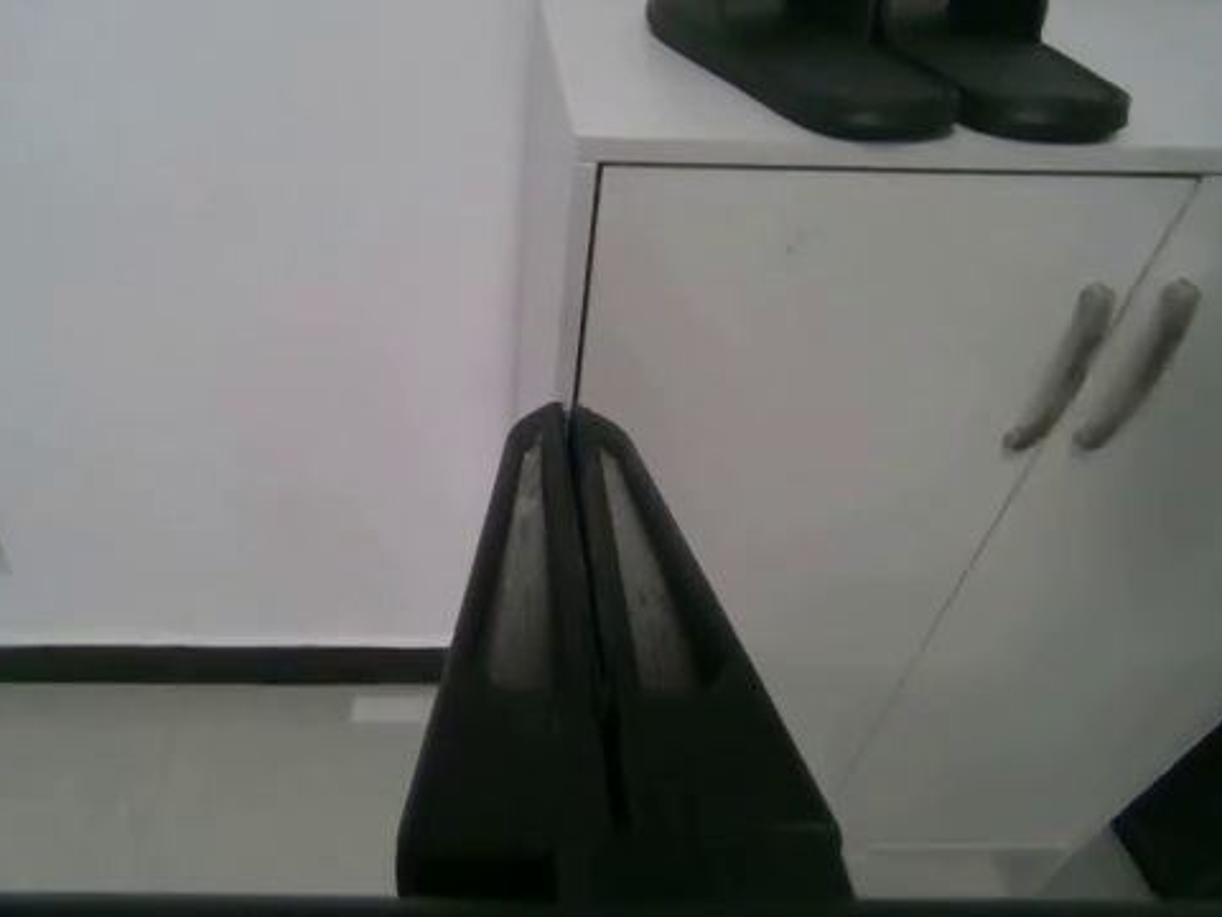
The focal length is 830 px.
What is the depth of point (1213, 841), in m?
0.770
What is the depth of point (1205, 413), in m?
0.423
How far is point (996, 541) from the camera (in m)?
0.469
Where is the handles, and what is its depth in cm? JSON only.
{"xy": [1057, 370], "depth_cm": 38.6}
